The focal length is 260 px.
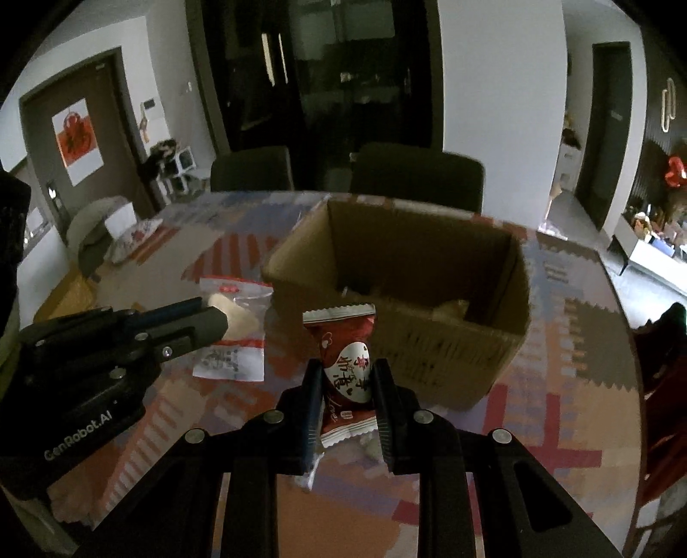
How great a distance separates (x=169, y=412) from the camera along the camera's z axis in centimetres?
28.6

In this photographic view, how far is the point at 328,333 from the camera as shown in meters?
0.12

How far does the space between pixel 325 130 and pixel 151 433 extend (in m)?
1.62

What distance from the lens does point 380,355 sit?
0.24m

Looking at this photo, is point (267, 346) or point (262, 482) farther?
point (267, 346)

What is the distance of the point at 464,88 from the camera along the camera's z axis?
0.83m

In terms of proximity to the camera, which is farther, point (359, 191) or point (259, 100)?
point (259, 100)

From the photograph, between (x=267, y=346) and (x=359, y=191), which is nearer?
(x=267, y=346)

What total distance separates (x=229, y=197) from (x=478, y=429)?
0.90 m

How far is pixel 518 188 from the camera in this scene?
3.499 ft

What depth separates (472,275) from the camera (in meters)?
0.30

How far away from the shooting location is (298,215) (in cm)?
60.9

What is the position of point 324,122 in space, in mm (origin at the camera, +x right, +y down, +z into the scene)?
(-134, -1023, 1316)

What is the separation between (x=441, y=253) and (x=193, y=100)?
6.868ft

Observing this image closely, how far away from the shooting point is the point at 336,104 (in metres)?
1.21

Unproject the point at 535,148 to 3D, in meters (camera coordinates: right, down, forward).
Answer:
(0.895, -0.703, 0.878)

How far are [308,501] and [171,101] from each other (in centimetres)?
246.6

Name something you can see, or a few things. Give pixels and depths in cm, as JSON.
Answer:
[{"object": "open cardboard box", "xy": [429, 343], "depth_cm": 19.6}, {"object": "dark red snack packet", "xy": [343, 365], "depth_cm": 10.7}, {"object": "cushion", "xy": [132, 236], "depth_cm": 61.7}, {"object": "patchwork cloth", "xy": [558, 343], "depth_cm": 29.8}]
